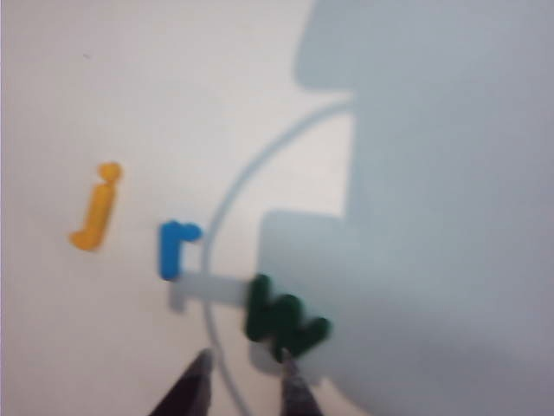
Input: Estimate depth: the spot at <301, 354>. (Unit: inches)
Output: 5.6 inches.
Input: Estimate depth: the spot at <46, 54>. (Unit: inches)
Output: 6.5 inches.
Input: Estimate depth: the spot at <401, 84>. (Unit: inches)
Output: 4.8 inches.
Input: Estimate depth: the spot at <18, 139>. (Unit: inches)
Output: 6.9 inches.
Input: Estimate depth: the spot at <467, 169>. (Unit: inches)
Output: 4.7 inches.
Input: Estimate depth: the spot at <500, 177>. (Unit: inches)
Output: 4.6 inches.
